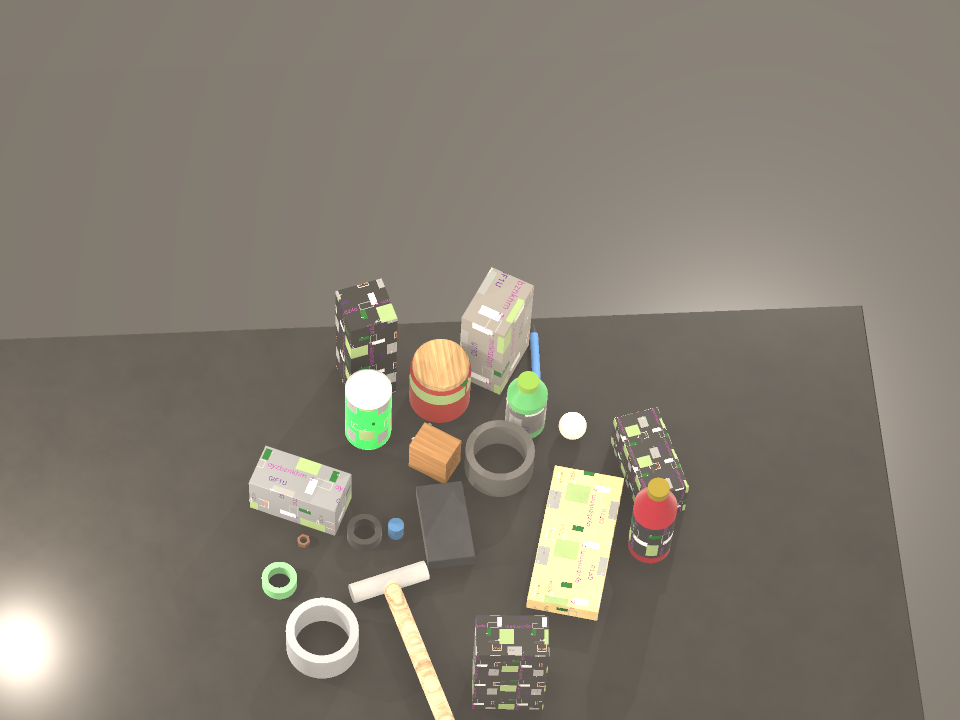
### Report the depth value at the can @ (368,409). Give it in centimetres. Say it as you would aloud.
Four hundred forty-nine centimetres.

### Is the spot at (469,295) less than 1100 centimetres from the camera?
Yes.

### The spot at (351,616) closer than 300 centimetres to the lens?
No.

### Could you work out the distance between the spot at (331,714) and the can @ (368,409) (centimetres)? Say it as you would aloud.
Forty-three centimetres.

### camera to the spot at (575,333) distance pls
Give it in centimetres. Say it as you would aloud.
Four hundred seventy centimetres.

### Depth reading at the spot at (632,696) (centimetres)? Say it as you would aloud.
Four hundred forty-one centimetres.

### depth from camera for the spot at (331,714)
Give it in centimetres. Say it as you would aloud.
Four hundred thirty-eight centimetres.

